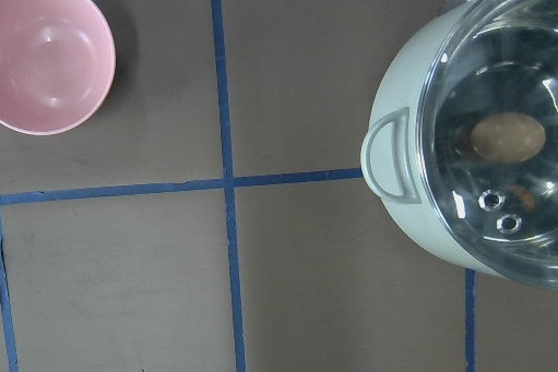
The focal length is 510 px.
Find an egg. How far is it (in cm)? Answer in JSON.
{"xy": [508, 136], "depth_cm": 42.5}
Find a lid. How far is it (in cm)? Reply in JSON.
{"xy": [488, 104], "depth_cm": 45.5}
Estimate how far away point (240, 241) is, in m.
0.515
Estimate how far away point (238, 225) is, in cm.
51.3
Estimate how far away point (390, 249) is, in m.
0.514
